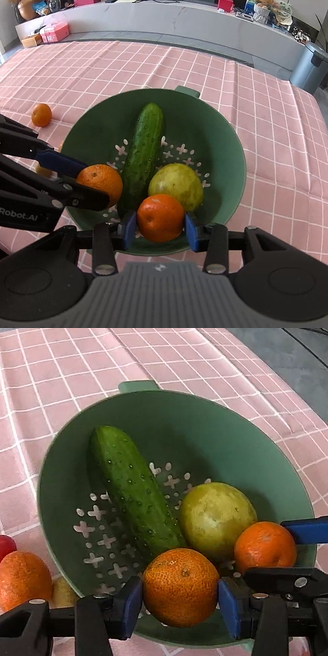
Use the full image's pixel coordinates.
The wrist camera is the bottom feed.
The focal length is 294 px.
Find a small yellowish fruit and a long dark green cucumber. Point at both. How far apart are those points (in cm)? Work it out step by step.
Small yellowish fruit: at (64, 593), depth ≈ 18.2 cm
Long dark green cucumber: at (134, 490), depth ≈ 20.3 cm
Difference in the image plane ≈ 8.4 cm
Depth difference = 20.3 − 18.2 = 2.1 cm
Straight-line distance = √(difference in the image plane² + depth difference²) = √(8.4² + 2.1²) = 8.7 cm
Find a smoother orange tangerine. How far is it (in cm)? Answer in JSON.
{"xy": [264, 545], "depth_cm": 17.8}
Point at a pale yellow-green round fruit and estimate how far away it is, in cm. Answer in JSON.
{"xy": [217, 518], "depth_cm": 20.9}
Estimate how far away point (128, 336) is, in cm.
40.1
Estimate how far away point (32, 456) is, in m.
0.25
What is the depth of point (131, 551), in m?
0.24
